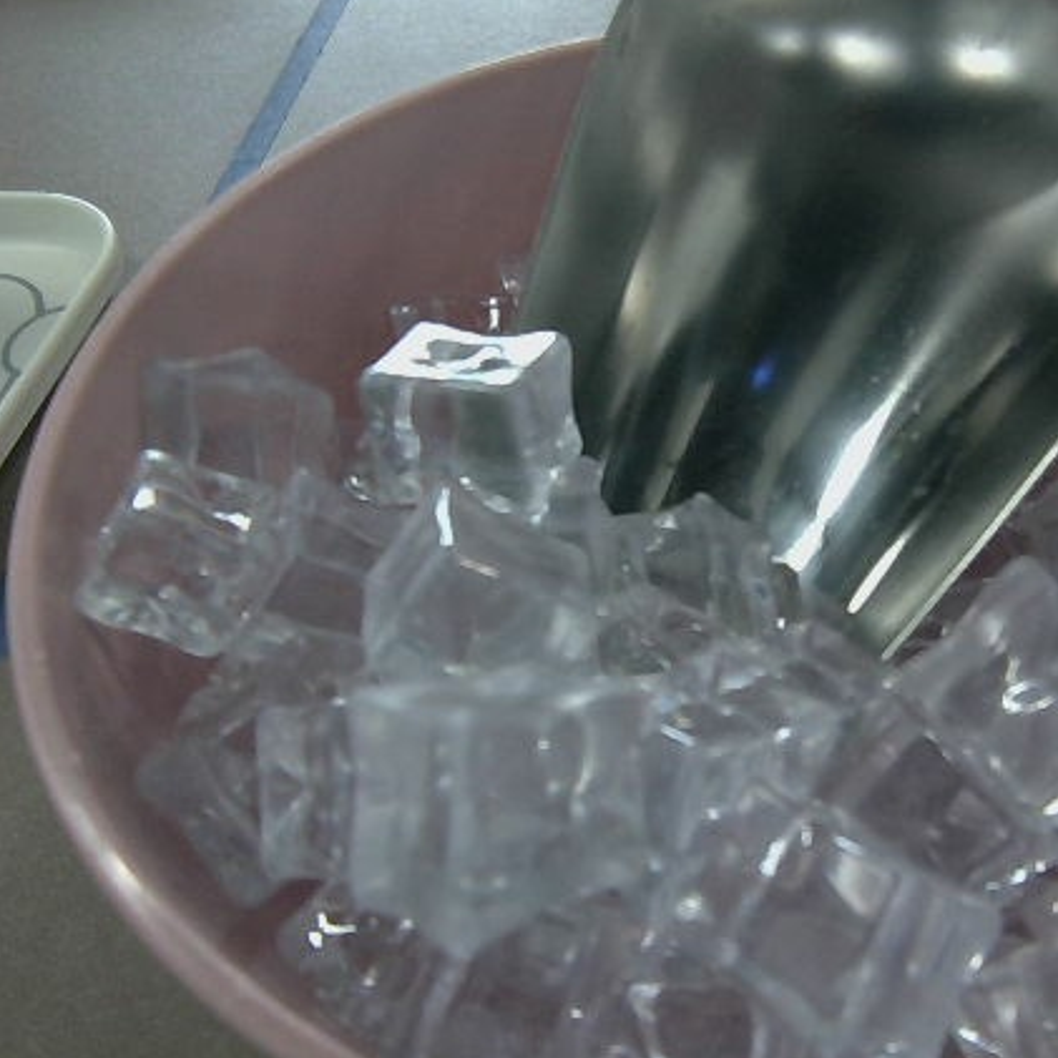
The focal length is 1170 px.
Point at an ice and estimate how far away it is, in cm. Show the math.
Pixel: (234, 415)
Opposite edges: (144, 417), (332, 417)
Apparent span = 332 - 144 = 188 px
Physical span ~ 2.9 cm
Distance from the camera = focal length * physical span / apparent span = 1170 * 2.9 / 188 = 18.0 cm
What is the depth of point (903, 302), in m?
0.17
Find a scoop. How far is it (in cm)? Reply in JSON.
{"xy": [883, 202], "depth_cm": 17.1}
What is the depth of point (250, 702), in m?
0.15
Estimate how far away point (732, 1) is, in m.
0.18
